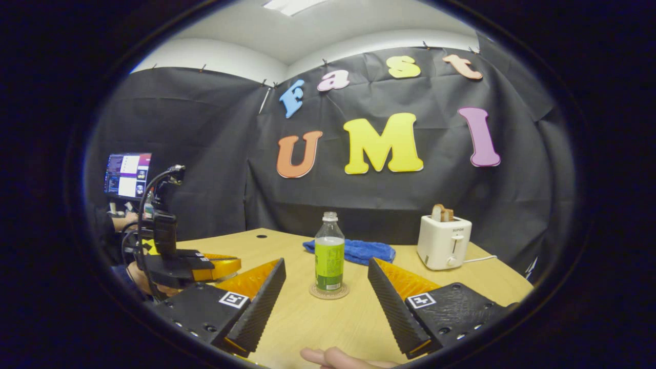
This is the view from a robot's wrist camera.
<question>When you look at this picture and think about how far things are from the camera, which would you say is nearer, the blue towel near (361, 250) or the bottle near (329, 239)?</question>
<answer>the bottle</answer>
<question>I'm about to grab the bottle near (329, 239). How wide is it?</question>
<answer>0.056 metres</answer>
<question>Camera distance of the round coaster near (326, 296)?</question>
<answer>0.281 metres</answer>
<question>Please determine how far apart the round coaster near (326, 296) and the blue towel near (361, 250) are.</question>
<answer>0.271 metres</answer>
